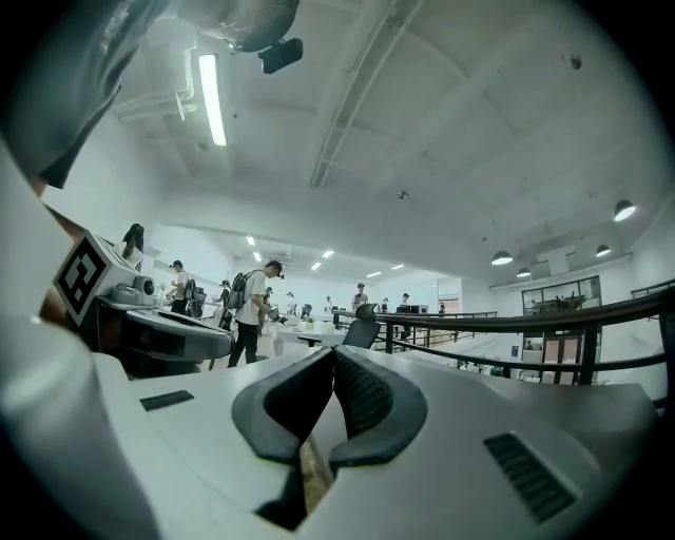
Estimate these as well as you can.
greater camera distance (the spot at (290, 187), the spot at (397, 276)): spot at (397, 276)
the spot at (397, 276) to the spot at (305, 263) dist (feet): 9.9
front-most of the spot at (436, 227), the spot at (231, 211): spot at (231, 211)
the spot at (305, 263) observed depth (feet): 16.6
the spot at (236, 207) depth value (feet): 8.7
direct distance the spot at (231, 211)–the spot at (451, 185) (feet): 14.5
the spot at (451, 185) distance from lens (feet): 8.8
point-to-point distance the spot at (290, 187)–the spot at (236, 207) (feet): 3.7
